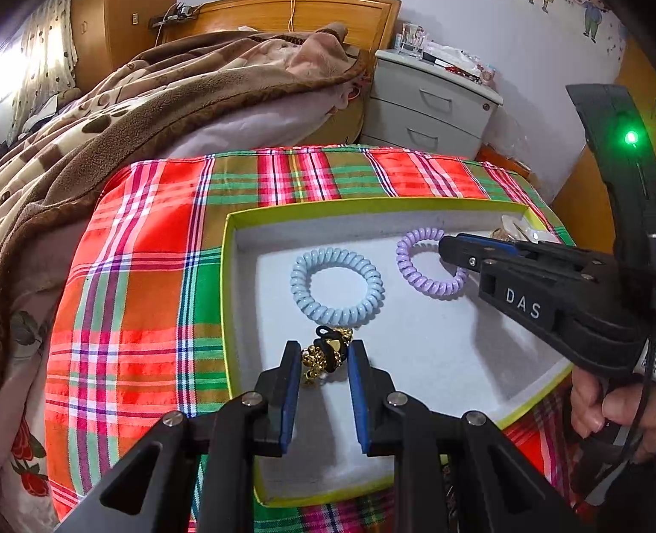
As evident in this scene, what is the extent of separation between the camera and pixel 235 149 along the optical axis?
1.246 feet

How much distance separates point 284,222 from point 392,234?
0.081m

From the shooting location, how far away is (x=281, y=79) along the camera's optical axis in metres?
0.431

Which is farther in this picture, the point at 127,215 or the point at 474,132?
the point at 474,132

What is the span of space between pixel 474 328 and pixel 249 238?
16.0 cm

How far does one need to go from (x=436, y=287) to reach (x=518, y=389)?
0.096 m

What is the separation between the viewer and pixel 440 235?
0.193 m

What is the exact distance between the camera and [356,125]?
761mm

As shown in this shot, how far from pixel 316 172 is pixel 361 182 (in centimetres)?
4.2

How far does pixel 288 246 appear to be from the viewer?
0.566ft

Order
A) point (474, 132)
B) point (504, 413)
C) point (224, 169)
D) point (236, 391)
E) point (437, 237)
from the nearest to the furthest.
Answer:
point (236, 391), point (504, 413), point (437, 237), point (224, 169), point (474, 132)

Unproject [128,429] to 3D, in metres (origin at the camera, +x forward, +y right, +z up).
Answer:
(0.089, -0.106, -0.085)

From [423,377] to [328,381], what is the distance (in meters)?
0.054

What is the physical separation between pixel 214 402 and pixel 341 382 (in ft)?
0.217

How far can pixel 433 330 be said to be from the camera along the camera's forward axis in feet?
0.490

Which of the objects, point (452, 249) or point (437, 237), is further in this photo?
point (437, 237)

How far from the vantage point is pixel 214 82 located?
0.353 meters

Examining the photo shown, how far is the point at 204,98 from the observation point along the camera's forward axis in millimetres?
345

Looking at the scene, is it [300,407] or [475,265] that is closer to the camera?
[300,407]

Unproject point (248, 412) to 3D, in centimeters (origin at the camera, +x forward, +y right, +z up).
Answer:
(6.6, -2.3, -4.3)

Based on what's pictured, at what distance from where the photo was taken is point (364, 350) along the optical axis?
109 mm

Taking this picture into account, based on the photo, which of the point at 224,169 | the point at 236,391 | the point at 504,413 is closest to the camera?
the point at 236,391

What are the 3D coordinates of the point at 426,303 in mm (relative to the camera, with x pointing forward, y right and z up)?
(160, 64, -24)
